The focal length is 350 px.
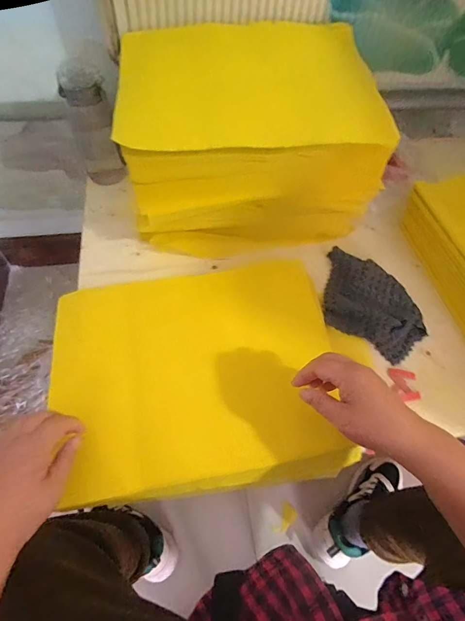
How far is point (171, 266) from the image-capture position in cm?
57.8

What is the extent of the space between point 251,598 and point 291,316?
12.43 inches

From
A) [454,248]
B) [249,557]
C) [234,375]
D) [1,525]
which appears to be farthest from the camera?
[249,557]

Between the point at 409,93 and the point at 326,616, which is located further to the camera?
the point at 409,93

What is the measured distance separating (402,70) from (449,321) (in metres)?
0.509

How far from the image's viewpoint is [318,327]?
0.488 m

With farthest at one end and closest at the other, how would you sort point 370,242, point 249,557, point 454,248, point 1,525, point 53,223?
point 53,223 → point 249,557 → point 370,242 → point 454,248 → point 1,525

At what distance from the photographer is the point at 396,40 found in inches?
25.41

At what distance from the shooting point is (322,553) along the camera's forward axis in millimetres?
723

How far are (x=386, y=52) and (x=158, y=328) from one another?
0.665m

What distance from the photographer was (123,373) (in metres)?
0.452

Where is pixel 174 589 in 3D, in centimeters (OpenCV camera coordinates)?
(-11.1, 53.8, 68.0)

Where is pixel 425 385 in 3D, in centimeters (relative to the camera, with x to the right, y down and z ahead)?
(27.2, 10.5, 49.6)

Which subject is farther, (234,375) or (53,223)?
(53,223)

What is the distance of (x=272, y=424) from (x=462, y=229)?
0.414 metres

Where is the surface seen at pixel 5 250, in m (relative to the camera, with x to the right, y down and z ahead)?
(-0.654, -0.171, 1.013)

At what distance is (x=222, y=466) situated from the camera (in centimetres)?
39.9

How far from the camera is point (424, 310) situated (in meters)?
0.561

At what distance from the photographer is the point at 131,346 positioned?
473 millimetres

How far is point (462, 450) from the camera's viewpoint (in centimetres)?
30.9

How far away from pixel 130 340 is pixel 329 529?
1.846 ft

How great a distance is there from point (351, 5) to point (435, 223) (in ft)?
1.270

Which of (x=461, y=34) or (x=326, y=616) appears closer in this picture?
(x=326, y=616)
